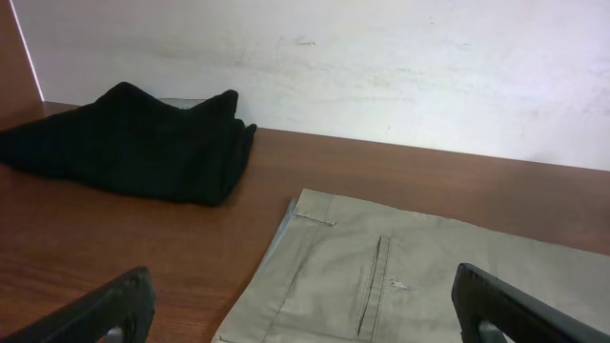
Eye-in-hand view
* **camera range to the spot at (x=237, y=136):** 52.1cm
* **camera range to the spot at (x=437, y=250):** 37.1cm
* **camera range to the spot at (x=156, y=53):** 58.0cm
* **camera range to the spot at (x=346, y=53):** 55.8cm
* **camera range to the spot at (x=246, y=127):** 62.2cm
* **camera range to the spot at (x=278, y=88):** 59.6cm
